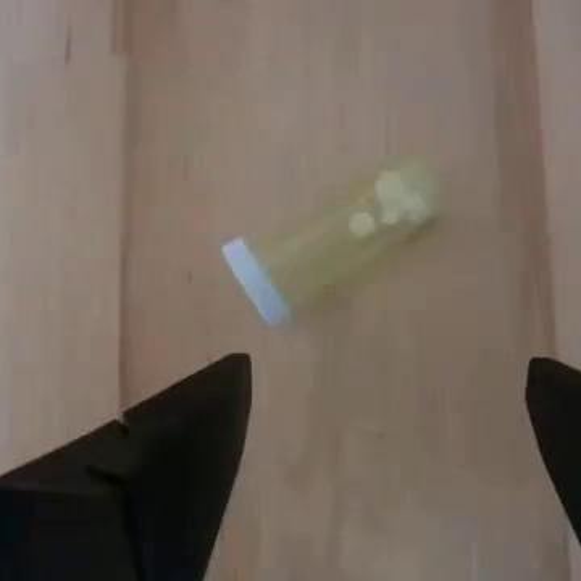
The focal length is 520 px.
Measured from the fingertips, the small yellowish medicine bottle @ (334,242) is 2.7 in away.
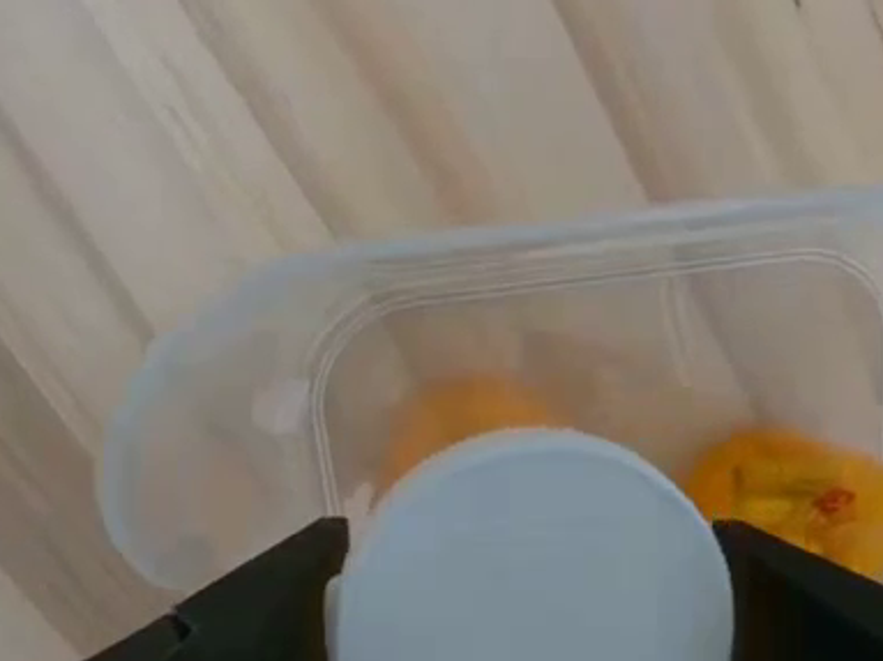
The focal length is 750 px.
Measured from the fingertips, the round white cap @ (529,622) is 0.9 in away.
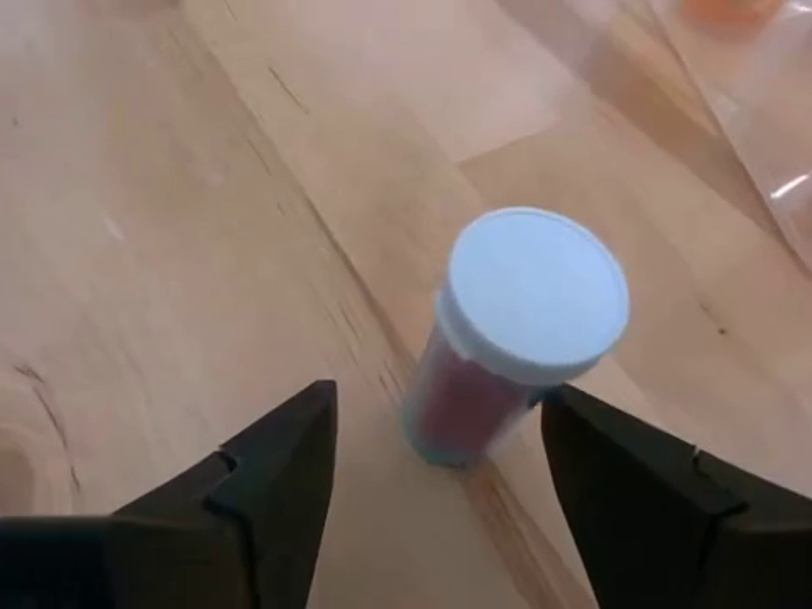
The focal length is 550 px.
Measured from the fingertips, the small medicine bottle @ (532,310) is 1.6 in away.
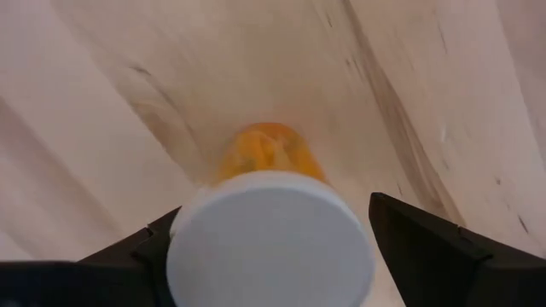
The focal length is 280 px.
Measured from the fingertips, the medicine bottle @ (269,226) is 1.9 in away.
